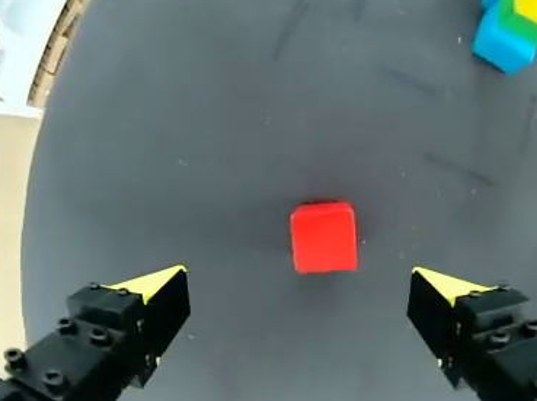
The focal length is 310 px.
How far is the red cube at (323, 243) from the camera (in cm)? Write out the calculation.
Actual size ~ 3.4 cm
Endpoints: (321, 204), (326, 272)
Size in the image = sqrt((326 - 321)**2 + (272 - 204)**2) = 68 px
Depth = focal length * actual size / size in the image = 310 * 3.4 / 68 = 15.5 cm
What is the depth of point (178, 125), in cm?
18.1
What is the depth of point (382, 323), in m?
0.166
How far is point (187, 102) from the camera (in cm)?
18.0
